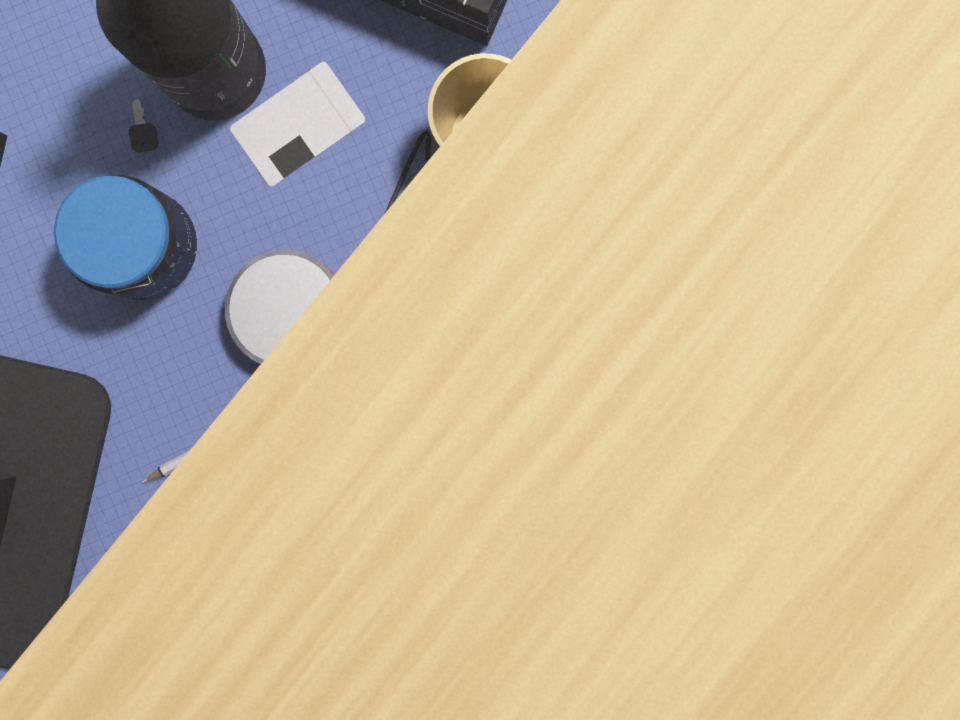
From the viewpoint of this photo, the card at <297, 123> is 1068 mm away.
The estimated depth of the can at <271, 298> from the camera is 1032 mm.
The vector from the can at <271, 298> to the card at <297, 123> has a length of 135 mm.
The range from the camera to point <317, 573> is 385 mm.
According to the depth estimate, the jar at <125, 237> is 968 mm from the camera.
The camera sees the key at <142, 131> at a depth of 1066 mm.
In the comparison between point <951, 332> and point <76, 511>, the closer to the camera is point <951, 332>.
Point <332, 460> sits 386 mm from the camera.
